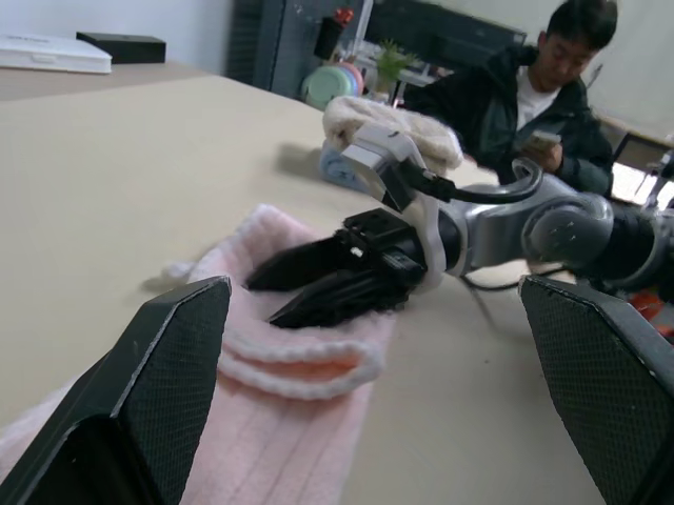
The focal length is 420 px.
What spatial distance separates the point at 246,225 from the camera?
0.907 ft

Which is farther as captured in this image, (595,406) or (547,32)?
(547,32)

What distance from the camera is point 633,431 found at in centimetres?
6.4

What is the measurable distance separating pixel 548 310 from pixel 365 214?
0.21m

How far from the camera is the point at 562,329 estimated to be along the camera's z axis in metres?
0.08

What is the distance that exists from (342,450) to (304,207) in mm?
263

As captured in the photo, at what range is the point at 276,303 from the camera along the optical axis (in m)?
0.26

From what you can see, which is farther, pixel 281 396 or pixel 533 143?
pixel 533 143

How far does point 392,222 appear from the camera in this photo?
0.28 meters

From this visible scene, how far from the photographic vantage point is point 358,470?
7.18 inches

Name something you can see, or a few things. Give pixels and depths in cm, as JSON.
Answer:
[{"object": "person", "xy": [532, 100], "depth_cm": 122.9}]

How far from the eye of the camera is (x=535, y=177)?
0.29m

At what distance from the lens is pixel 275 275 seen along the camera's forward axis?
0.876 ft

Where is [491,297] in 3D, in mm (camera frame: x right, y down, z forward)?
(133, 37, 357)

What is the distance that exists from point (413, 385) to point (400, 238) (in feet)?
0.30

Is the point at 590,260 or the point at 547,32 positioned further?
the point at 547,32

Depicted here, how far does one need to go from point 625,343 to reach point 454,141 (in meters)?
0.47

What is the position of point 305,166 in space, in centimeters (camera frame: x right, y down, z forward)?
(-3.9, -10.9, 51.5)
